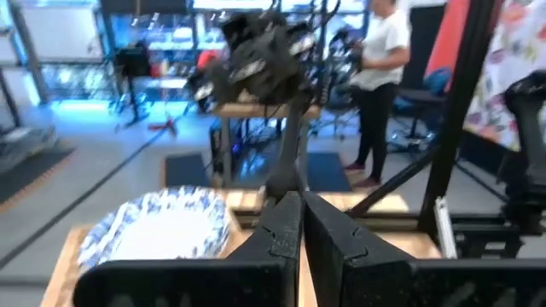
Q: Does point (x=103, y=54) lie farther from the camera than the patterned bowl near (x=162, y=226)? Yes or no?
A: yes
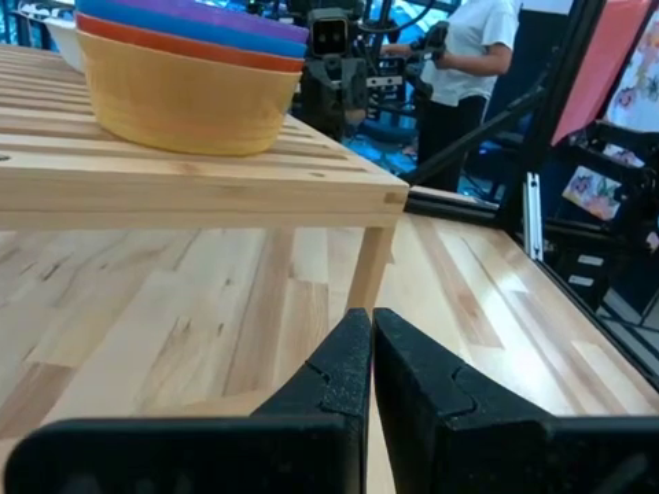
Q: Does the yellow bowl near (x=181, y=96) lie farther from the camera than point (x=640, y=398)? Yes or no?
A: no
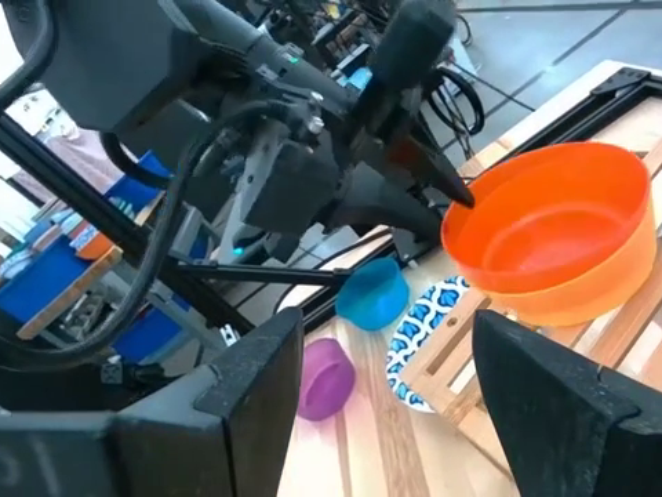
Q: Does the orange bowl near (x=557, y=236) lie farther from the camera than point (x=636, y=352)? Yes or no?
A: yes
